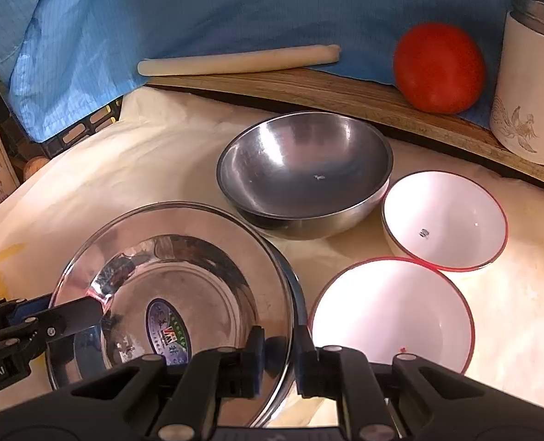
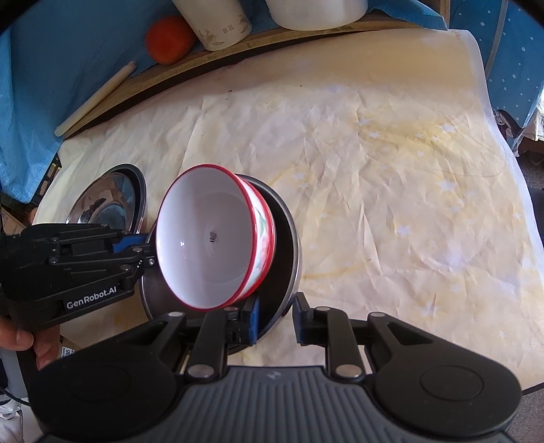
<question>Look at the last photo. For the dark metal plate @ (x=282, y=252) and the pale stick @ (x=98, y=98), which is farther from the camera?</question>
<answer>the pale stick</answer>
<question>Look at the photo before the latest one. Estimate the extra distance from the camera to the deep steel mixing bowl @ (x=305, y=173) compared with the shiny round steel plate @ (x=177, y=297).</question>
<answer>3.5 inches</answer>
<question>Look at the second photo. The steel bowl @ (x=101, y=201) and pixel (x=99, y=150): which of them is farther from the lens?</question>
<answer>pixel (x=99, y=150)</answer>
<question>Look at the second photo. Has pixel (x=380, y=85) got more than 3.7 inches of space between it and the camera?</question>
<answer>yes</answer>
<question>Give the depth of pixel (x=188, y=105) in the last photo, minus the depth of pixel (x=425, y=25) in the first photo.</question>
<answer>4.3 inches</answer>
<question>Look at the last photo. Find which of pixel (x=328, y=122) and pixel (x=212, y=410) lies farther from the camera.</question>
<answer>pixel (x=328, y=122)</answer>
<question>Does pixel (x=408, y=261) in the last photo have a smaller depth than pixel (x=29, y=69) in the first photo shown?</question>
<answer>yes</answer>
